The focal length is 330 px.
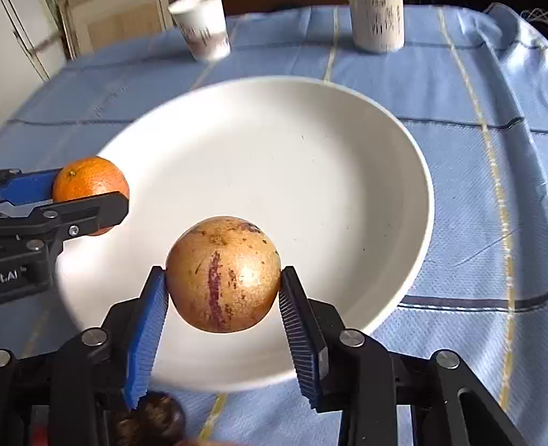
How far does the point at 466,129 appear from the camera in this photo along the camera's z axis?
250 mm

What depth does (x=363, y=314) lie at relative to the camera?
149 millimetres

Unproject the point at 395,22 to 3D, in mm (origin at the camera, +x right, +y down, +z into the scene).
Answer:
(146, -217, 308)

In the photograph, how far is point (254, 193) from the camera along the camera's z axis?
24.0 centimetres

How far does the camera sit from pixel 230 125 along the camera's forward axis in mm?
284

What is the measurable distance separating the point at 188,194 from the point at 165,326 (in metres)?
0.11

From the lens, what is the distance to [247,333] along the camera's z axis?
0.18 m

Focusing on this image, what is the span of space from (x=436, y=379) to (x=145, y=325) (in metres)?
0.08

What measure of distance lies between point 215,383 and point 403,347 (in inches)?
3.99

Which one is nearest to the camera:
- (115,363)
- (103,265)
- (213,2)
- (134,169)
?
(115,363)

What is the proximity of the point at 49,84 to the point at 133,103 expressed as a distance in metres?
0.30

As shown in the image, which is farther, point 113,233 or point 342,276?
point 113,233

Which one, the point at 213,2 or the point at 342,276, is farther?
the point at 213,2

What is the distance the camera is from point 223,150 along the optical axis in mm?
272

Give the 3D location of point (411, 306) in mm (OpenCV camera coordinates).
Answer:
(81, 49, 178)

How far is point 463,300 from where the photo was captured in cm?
17.2

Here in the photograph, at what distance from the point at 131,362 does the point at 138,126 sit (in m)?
0.25

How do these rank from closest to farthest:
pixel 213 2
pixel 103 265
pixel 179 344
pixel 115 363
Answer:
1. pixel 115 363
2. pixel 179 344
3. pixel 103 265
4. pixel 213 2

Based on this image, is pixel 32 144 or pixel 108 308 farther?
pixel 32 144

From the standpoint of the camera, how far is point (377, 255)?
0.18 meters

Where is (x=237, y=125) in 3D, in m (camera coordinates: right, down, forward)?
(-0.031, -0.086, 0.283)

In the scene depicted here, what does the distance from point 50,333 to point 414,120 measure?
13.52 inches

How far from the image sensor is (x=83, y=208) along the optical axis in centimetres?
13.7
